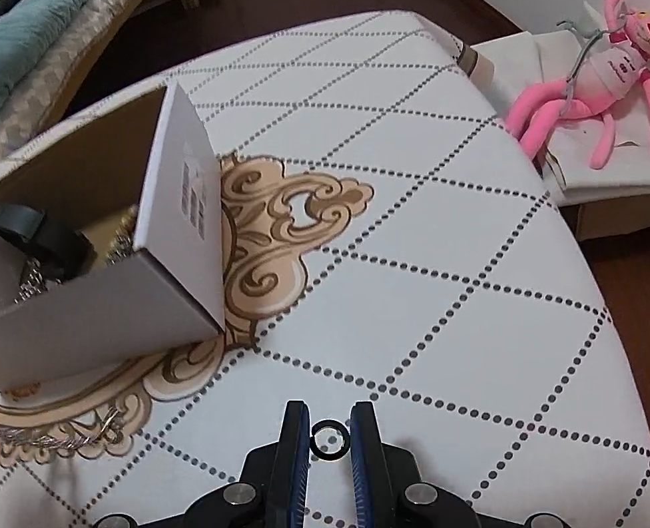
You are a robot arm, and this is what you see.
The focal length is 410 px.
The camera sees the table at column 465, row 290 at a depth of 17.4 cm.
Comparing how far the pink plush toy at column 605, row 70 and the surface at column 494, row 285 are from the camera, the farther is the pink plush toy at column 605, row 70.
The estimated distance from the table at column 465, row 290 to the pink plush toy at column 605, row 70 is 62.7 cm.
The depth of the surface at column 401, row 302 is 17.8 cm.
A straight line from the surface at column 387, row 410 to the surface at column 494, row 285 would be 7.3 cm long.
